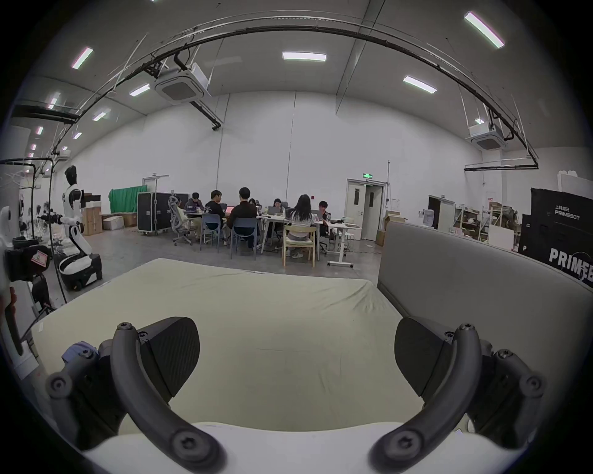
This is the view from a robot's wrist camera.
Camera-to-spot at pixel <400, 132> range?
5.39 m

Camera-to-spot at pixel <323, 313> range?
0.89 m

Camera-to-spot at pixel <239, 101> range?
5.24 m

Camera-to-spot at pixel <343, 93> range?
4.27 m

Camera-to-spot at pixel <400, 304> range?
0.91 m

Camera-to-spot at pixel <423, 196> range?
5.88 m

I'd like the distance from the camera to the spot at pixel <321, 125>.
5.46 m

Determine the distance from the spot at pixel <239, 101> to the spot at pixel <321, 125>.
3.33 m

